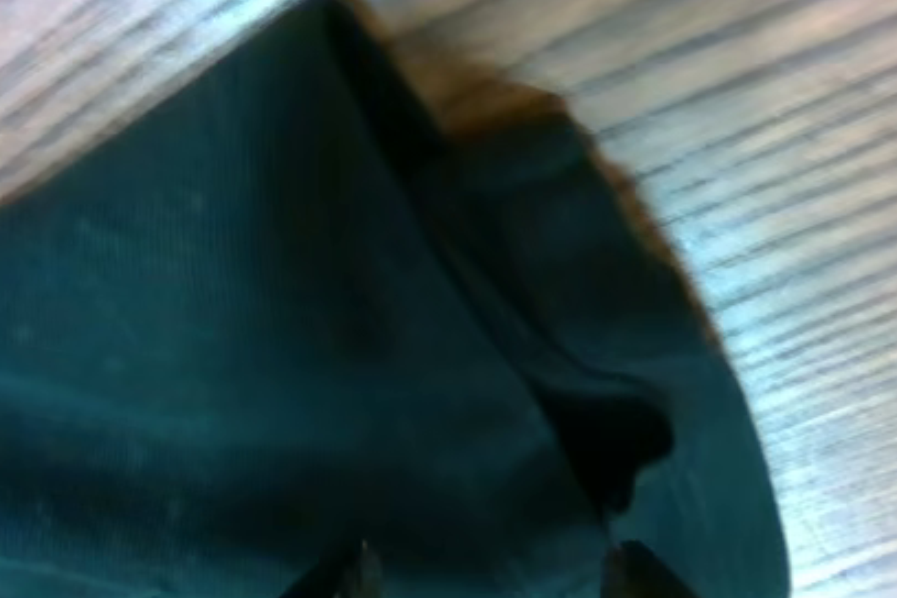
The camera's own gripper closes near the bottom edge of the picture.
To aim directly at the black garment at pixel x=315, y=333, the end effector must shift, in its own camera frame, up.
Measured left/right from the fingertips, the black garment sits 31 mm to the left.
Projected onto the approach axis, the distance from the fingertips to the black garment comes to 41 mm.
